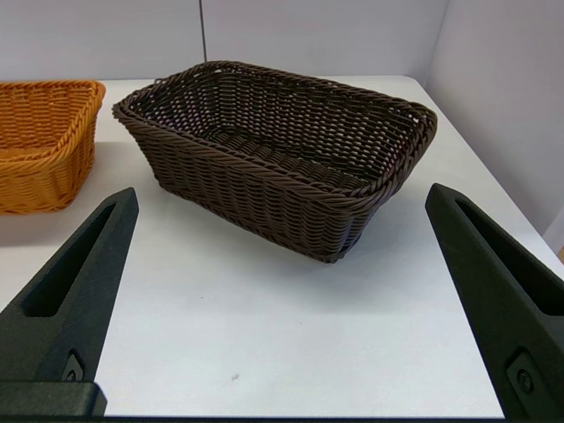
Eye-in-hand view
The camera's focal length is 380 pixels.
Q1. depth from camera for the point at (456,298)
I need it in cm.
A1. 33.0

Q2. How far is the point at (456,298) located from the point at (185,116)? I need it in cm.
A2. 35.8

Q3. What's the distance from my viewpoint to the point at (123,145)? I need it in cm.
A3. 51.3

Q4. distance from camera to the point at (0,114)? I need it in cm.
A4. 46.4

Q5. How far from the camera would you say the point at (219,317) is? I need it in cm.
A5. 30.6

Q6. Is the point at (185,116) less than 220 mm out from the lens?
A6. nope

